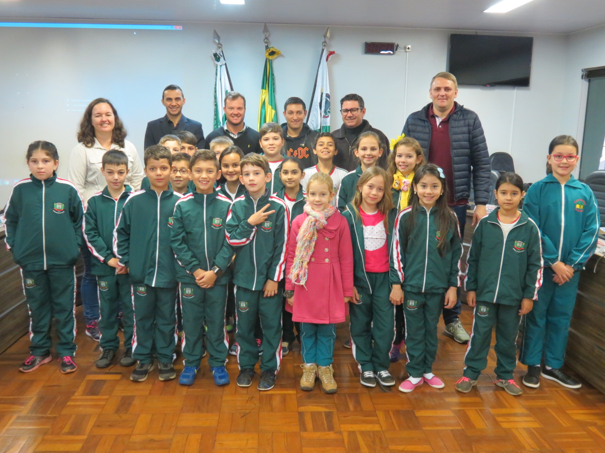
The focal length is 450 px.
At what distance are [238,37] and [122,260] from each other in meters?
3.70

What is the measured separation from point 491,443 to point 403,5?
392 centimetres

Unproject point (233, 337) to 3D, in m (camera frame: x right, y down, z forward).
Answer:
(-0.46, 0.75, 2.99)

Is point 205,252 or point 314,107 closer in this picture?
point 205,252

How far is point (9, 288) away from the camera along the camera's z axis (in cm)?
289

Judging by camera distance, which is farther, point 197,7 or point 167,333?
point 197,7

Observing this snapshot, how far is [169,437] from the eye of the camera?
1.95 metres

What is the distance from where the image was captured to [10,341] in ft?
9.46

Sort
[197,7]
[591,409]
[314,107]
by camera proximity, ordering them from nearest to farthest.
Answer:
[591,409], [197,7], [314,107]

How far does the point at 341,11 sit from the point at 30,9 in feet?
10.7

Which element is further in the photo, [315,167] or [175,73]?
[175,73]

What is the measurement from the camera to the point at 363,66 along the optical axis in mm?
5413

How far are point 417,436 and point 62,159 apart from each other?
202 inches

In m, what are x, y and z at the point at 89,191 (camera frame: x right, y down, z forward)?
(-1.40, -0.23, 2.92)

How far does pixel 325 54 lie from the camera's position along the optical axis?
5235 millimetres

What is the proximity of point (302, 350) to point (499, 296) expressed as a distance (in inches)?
41.8

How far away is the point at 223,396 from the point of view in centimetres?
228

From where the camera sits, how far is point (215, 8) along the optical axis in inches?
178

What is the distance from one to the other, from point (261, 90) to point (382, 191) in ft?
11.5

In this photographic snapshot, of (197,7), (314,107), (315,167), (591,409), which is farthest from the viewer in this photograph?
(314,107)

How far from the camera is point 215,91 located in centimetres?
523

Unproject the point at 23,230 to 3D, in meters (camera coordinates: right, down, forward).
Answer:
(-1.52, 0.02, 2.41)

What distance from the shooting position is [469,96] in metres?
5.70
